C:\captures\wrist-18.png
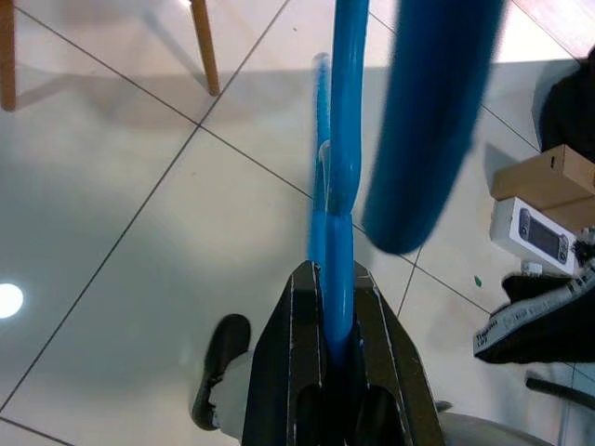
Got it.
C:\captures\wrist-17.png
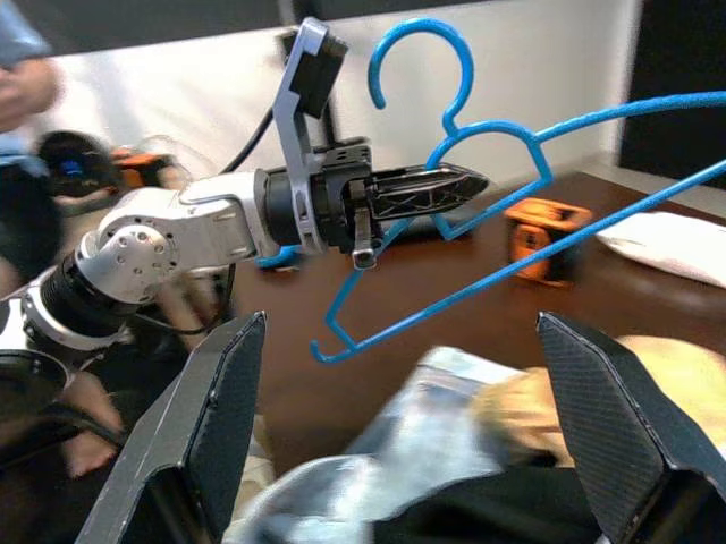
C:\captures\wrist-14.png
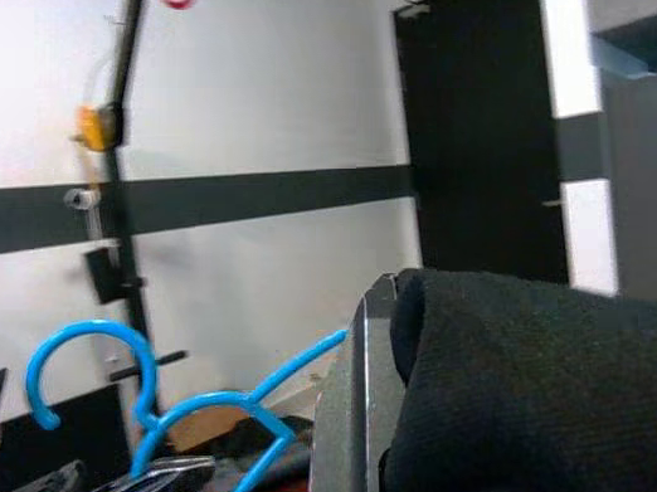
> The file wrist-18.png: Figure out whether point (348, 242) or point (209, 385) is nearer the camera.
Point (348, 242).
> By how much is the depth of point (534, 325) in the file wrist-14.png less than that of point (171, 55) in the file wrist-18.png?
700 mm.
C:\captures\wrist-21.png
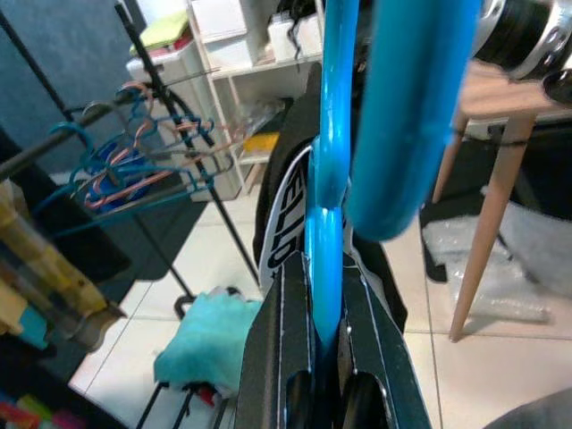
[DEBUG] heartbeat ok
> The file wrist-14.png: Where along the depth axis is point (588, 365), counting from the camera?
Approximately 68 mm.
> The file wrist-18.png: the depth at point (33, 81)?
Approximately 666 mm.
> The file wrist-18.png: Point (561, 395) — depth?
Approximately 861 mm.
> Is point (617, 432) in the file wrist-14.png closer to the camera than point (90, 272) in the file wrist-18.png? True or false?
True.
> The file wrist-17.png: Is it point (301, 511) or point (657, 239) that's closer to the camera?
Point (301, 511).
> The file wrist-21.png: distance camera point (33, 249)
Approximately 516 mm.
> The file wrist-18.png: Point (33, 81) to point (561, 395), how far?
Approximately 1259 mm.
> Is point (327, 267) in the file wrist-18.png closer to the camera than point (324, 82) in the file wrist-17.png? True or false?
True.
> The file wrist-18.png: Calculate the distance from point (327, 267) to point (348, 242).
Approximately 6 mm.
